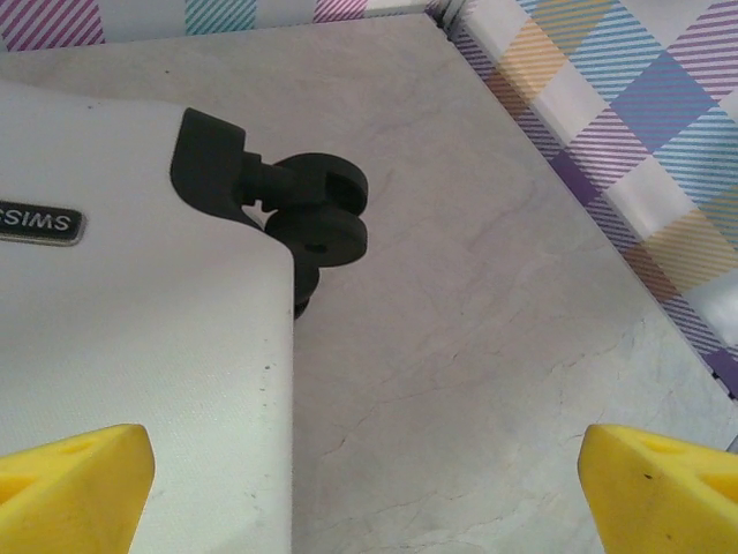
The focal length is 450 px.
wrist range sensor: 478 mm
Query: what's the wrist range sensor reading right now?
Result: the wrist range sensor reads 478 mm.
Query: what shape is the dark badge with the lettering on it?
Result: a rounded rectangle
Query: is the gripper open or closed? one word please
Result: open
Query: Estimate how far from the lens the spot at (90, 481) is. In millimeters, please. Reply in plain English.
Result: It's about 74 millimeters away.
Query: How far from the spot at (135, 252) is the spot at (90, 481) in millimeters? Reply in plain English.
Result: About 105 millimeters.
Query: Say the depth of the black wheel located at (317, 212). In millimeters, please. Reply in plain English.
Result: Maybe 204 millimeters.
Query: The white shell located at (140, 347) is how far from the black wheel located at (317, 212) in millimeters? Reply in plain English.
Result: About 93 millimeters.
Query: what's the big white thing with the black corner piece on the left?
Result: it looks like a hard-shell suitcase.
